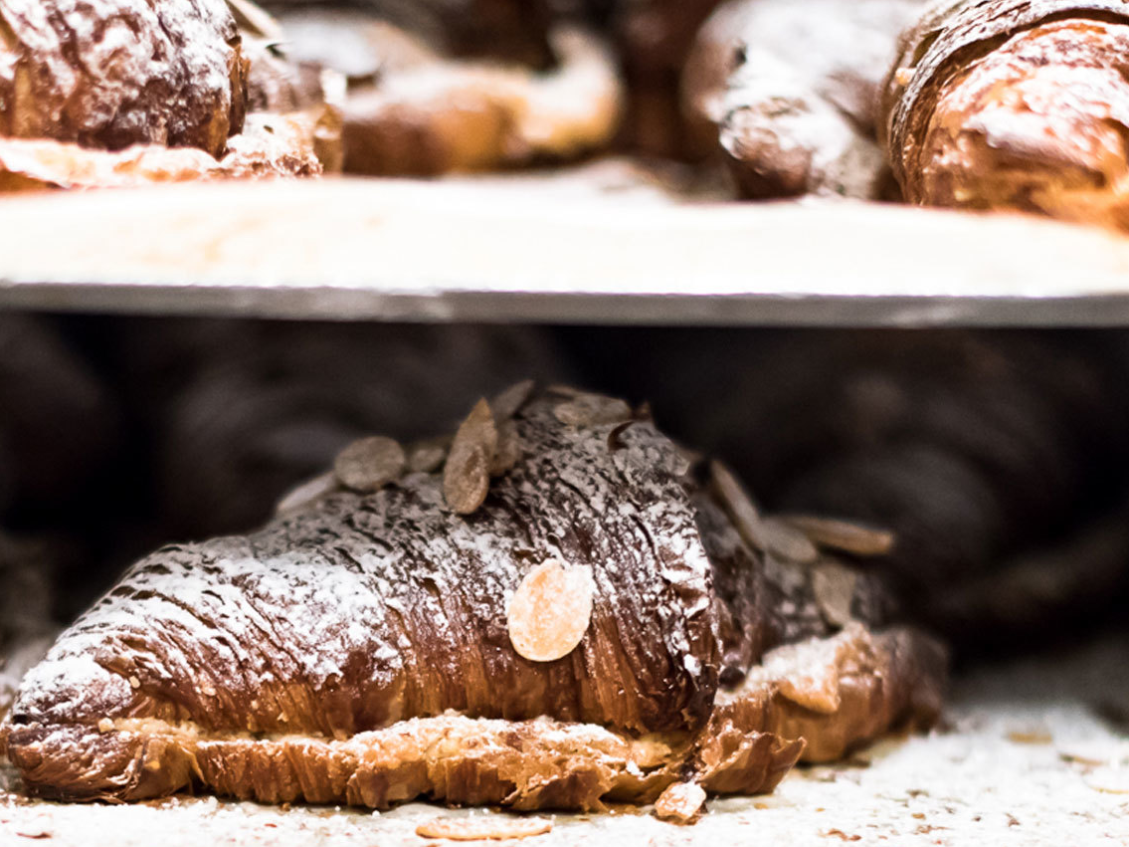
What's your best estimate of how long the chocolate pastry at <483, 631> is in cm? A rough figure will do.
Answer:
15cm
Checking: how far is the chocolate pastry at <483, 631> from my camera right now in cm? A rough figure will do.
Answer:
45cm
